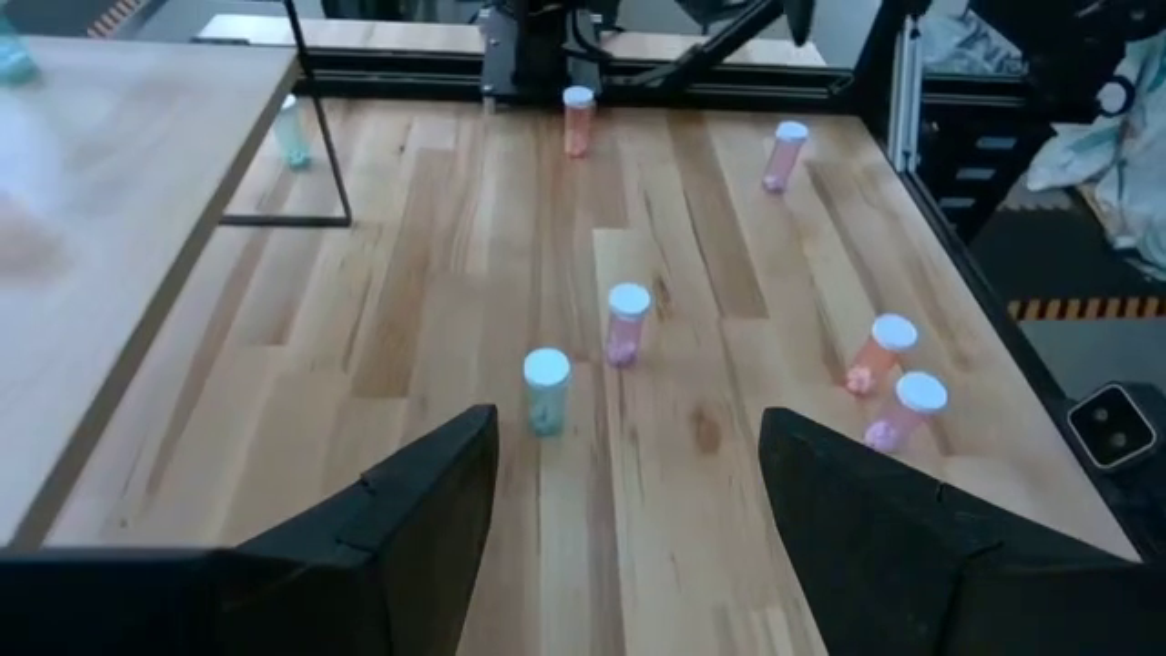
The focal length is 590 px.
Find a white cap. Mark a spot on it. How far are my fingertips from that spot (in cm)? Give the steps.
Where the fingertips would meet: pixel (642, 436), depth ≈ 11.0 cm
White cap: pixel (920, 392), depth ≈ 34.2 cm
Ahead = object depth - fingertip depth = 34.2 - 11.0 = 23.2 cm
Right of the fingertips ≈ 18.4 cm
Down from the fingertips ≈ 1.6 cm
Straight-line distance = √(ahead² + right² + down²) = √(23.2² + 18.4² + 1.6²) = 29.7 cm
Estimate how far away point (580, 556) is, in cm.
33.0
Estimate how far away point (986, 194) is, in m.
0.735
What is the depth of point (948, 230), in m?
0.526
